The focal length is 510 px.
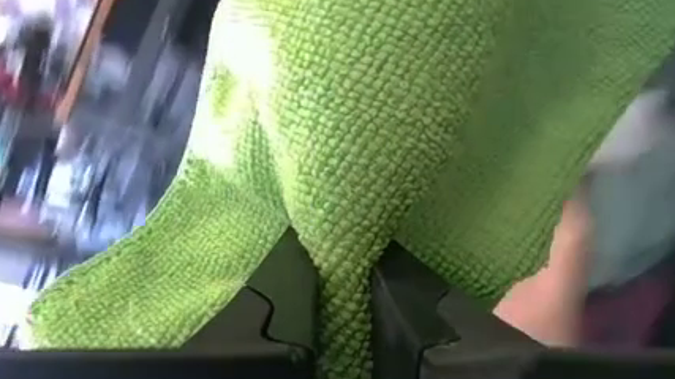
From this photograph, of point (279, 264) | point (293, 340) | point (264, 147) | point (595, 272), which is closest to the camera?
point (293, 340)

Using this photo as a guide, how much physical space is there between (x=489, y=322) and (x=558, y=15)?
2.81 inches

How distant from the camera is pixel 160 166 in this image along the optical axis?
3.531 meters

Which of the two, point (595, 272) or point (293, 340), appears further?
point (595, 272)

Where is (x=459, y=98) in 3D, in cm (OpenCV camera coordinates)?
(2.2, -1.7, 9.4)

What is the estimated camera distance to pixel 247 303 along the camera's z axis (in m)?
0.070

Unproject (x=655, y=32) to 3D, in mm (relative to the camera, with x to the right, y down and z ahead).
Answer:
(72, -36, 122)

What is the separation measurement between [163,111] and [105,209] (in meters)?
0.825

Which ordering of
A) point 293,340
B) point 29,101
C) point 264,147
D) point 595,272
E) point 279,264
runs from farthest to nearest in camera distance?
1. point 29,101
2. point 595,272
3. point 264,147
4. point 279,264
5. point 293,340

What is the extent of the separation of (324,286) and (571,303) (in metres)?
0.240

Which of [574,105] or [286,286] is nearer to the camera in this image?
[286,286]

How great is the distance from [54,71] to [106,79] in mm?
344

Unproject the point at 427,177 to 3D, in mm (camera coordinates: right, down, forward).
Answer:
(16, -2, 94)

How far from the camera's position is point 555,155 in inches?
4.45

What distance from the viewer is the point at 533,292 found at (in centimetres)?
29.3

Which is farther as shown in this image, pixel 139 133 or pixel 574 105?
pixel 139 133

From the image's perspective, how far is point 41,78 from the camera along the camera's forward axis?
320.8cm

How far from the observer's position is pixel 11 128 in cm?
320.3

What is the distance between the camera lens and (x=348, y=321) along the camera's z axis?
87mm

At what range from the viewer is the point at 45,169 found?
131.11 inches

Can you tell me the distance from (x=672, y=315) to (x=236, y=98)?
1.013 feet

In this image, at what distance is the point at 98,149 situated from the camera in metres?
3.403
